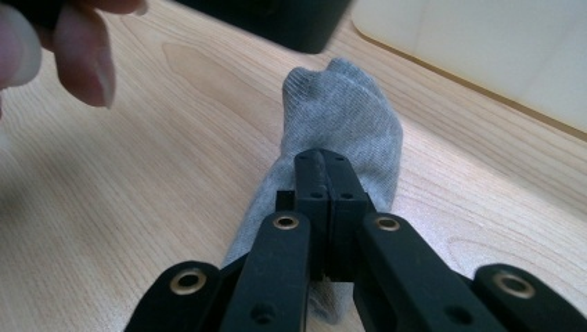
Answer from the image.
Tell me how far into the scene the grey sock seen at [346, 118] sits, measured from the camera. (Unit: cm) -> 9.0
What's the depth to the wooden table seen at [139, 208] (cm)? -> 13.3
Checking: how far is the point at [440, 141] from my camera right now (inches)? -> 5.6
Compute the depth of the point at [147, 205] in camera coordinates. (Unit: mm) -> 133
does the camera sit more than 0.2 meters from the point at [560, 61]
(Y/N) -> N
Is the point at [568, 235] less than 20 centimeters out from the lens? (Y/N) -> Y
